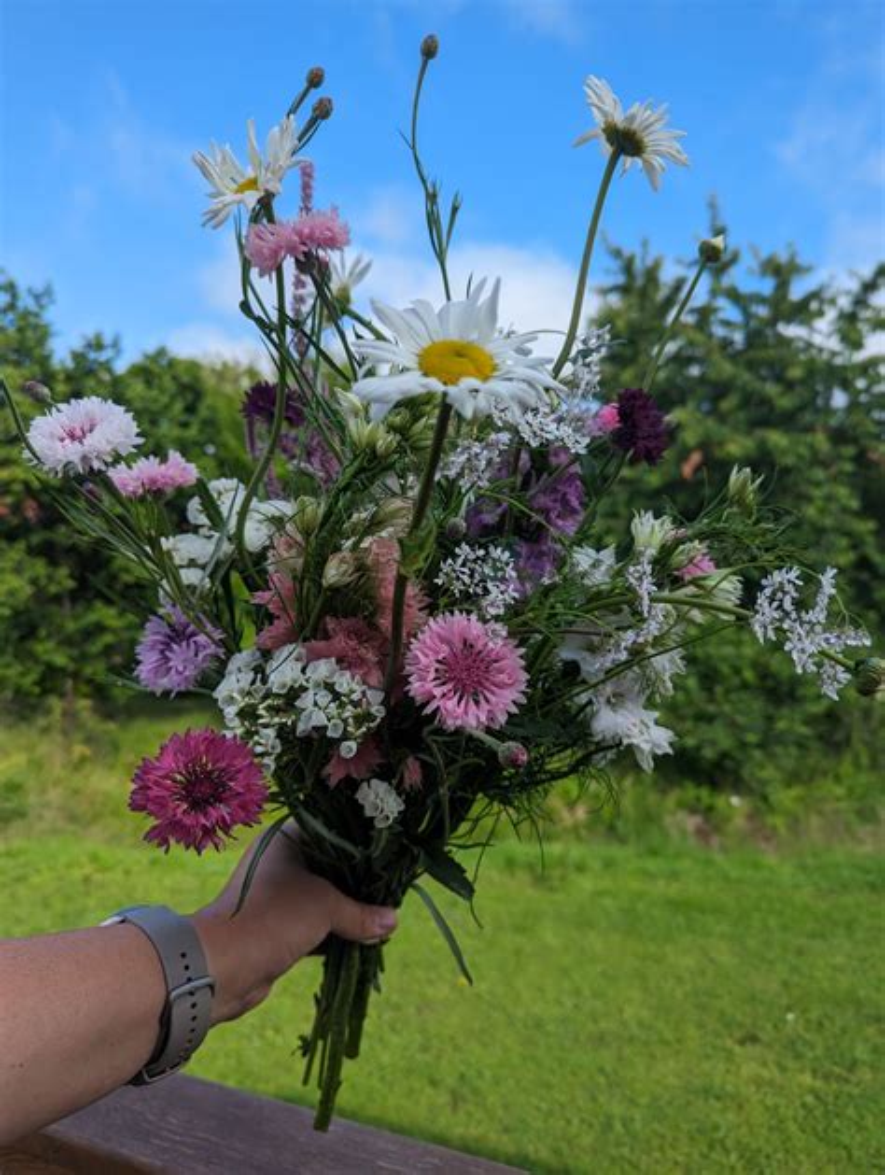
1. I need the width of the pink cornflower located at (198, 789).
0.048 m.
2. distance camera the wristwatch located at (178, 987)
0.603 m.
